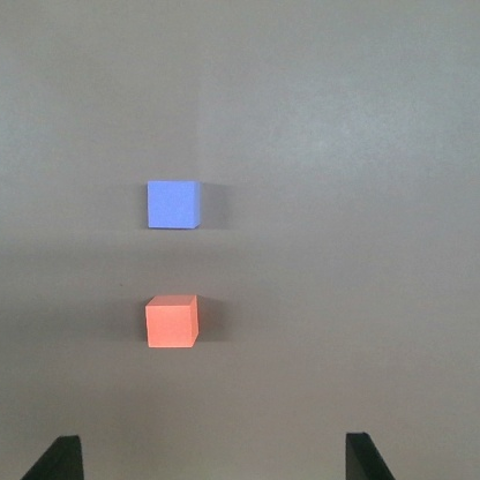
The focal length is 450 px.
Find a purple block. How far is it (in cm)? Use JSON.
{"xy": [174, 205], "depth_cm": 57.6}
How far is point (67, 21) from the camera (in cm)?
58.9
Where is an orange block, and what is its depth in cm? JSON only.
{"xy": [172, 321], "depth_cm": 60.9}
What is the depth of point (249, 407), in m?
0.70
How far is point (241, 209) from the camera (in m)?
0.63
